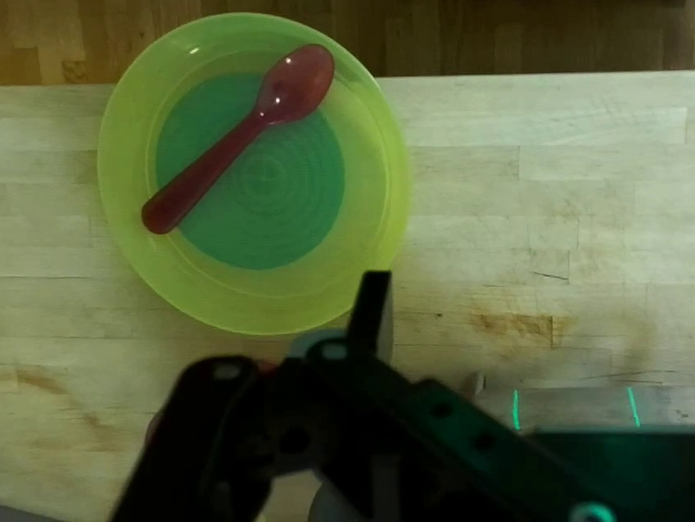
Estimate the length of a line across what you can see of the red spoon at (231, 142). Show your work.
True size ≈ 15.3 cm
Opposite edges: (143, 222), (331, 54)
Apparent size = √((331 - 143)² + (222 - 54)²) = 252 px
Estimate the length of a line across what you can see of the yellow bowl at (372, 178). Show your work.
True size ≈ 18.4 cm
Opposite edges: (145, 283), (361, 63)
Apparent size = √((361 - 145)² + (283 - 63)²) = 308 px
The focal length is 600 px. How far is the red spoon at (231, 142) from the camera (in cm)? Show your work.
Depth = focal length · true size / apparent size = 600 · 15.3 / 252 = 36.4 cm
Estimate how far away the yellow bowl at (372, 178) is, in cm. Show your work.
Depth = focal length · true size / apparent size = 600 · 18.4 / 308 = 35.8 cm
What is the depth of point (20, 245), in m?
0.443
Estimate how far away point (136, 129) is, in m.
0.359
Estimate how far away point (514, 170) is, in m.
0.381
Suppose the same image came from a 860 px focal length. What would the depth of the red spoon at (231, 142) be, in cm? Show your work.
Depth = focal length · true size / apparent size = 860 · 15.3 / 252 = 52.2 cm
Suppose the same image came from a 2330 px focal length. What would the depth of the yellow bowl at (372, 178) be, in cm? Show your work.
Depth = focal length · true size / apparent size = 2330 · 18.4 / 308 = 139.2 cm
